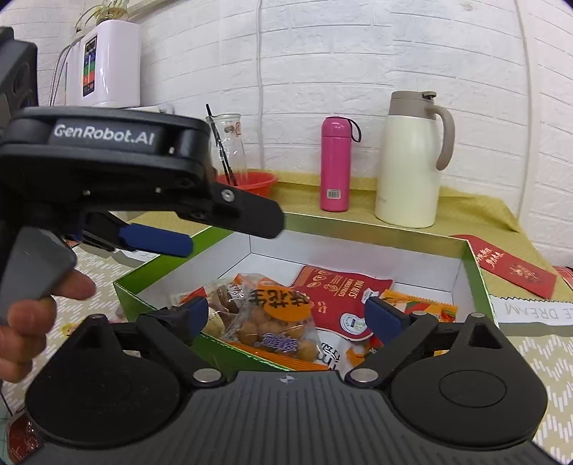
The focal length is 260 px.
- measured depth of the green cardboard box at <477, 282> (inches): 7.2
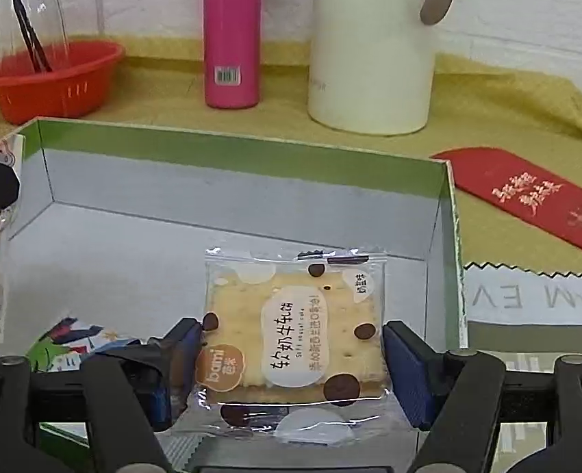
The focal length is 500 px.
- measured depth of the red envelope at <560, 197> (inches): 15.3
